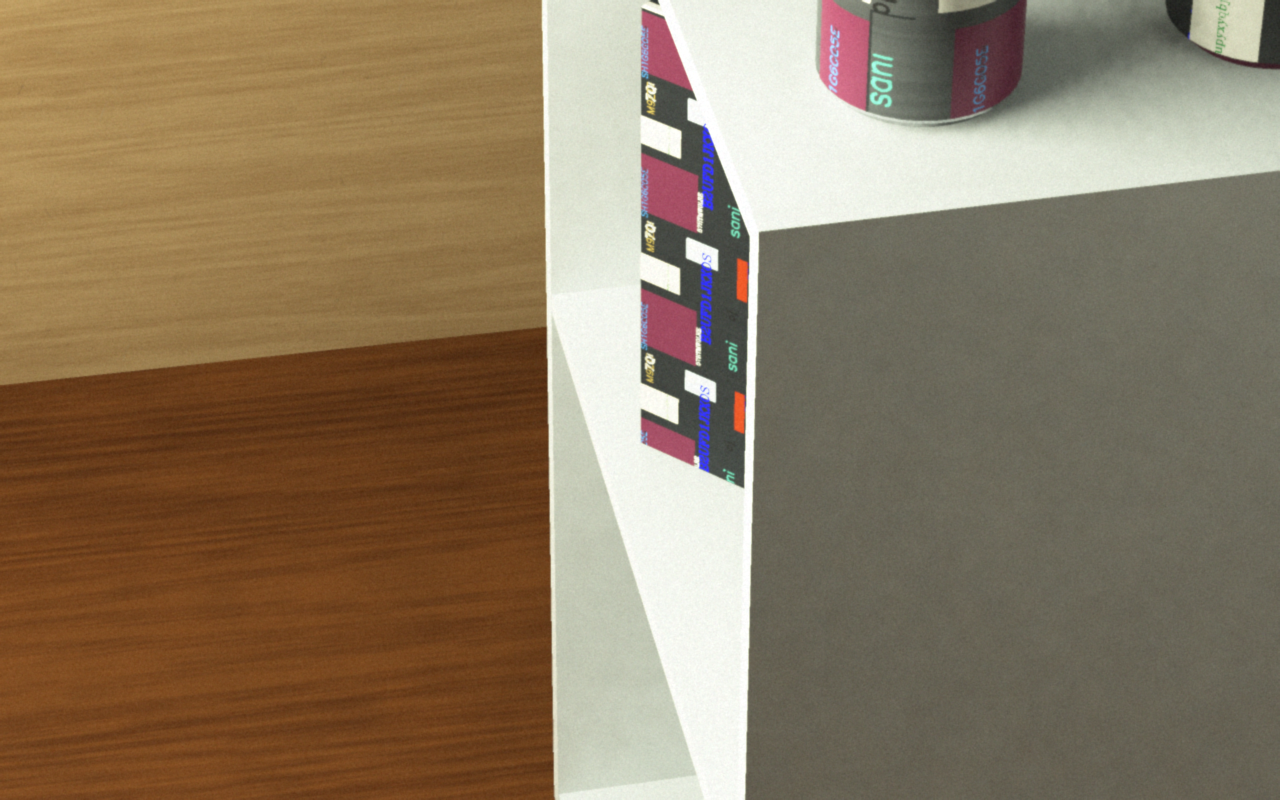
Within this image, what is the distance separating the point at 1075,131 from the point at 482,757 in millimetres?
700

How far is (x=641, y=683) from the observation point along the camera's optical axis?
6.002 feet

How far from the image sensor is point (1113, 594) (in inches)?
53.28

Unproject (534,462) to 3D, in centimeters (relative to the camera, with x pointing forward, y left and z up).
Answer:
(206.9, 5.4, -3.2)

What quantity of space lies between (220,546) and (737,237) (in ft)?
1.881

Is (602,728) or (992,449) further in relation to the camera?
(602,728)

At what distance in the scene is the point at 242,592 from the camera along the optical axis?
6.522ft

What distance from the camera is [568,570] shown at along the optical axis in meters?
1.780

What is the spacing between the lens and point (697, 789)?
1.863 m

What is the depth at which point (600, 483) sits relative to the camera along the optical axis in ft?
5.754

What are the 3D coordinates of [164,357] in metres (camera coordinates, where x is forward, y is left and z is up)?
(2.128, 0.249, 0.022)

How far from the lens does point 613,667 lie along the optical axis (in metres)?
1.820

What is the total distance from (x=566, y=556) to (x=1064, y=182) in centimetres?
56.3

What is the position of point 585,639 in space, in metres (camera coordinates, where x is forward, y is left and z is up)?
(1.807, 0.024, -0.107)

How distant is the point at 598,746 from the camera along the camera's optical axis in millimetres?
1848

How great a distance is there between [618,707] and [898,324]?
600 mm

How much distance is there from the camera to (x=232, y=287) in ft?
6.917

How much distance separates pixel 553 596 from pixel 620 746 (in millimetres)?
96

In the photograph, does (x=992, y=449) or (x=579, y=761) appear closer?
(x=992, y=449)

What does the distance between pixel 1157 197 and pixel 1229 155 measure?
29mm
